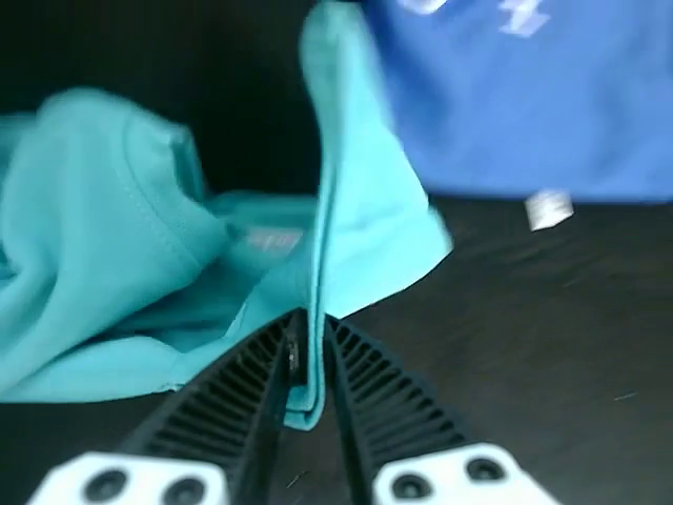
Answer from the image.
The image puts the spot at (185, 418) at a depth of 9 centimeters.
As the crow flies, the spot at (554, 412) to the spot at (593, 183) is 12 centimeters.
The real-world distance between the spot at (633, 340) and the spot at (380, 69) is approximately 20 centimeters.
The spot at (605, 413) lies at roughly 25 centimeters from the camera.
The spot at (593, 183) sits 25 centimeters from the camera.
